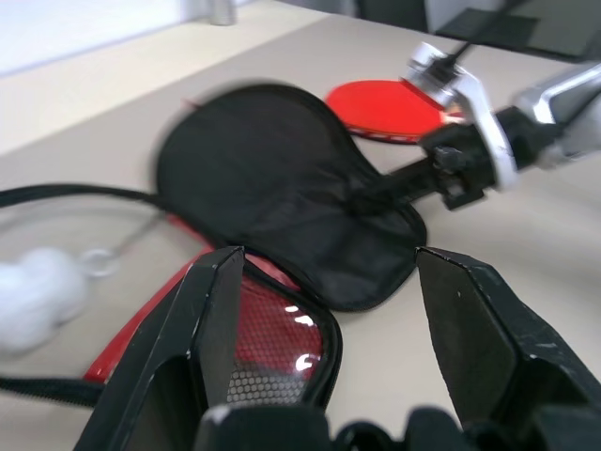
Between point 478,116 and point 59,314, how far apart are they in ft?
1.039

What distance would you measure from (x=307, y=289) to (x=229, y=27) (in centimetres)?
64.7

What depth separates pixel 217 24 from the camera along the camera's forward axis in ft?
2.450

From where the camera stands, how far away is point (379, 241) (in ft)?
1.011

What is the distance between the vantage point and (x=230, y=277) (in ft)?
0.278

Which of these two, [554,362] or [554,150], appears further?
[554,150]

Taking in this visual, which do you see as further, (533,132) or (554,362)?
(533,132)

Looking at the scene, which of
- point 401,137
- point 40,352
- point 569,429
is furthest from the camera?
point 401,137

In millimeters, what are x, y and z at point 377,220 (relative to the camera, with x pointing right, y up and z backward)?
(66, 6, -322)

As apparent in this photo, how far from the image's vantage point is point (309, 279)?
270 millimetres

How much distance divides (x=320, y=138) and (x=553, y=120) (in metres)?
0.203

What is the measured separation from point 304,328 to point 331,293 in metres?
0.039

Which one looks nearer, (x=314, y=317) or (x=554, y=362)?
(x=554, y=362)

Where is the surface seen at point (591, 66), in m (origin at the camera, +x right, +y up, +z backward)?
(0.197, 0.111, -0.246)

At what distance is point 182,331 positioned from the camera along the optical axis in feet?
0.207

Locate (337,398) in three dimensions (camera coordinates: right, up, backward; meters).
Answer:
(0.021, -0.104, -0.220)

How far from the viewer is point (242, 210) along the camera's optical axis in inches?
12.49

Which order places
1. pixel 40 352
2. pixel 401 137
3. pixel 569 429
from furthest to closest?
pixel 401 137 → pixel 40 352 → pixel 569 429

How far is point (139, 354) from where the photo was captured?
6.1cm

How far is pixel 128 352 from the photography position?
6.1cm

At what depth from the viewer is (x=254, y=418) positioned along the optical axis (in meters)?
0.053

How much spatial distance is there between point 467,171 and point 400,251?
0.082 m
